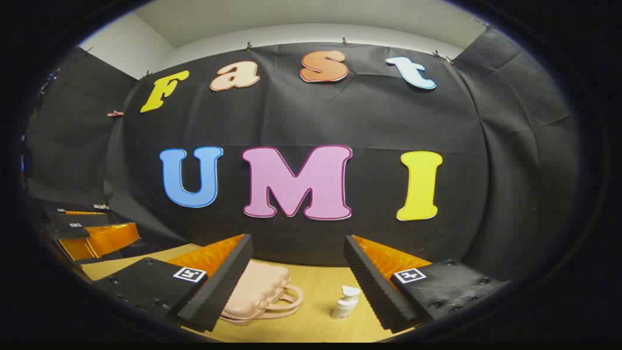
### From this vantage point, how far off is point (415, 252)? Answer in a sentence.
The distance from the camera to point (415, 252) is 60.7 centimetres.

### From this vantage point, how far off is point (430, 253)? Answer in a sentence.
The distance from the camera to point (430, 253) is 59.9 centimetres.

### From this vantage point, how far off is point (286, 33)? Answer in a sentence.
The distance from the camera to point (286, 33) is 126.8 centimetres.

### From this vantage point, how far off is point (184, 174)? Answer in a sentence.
The distance from the camera to point (184, 174) is 65.8 centimetres.

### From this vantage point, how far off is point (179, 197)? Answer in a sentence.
The distance from the camera to point (179, 197) is 64.9 centimetres.

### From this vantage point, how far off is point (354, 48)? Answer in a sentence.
The distance from the camera to point (354, 48) is 73.1 centimetres.

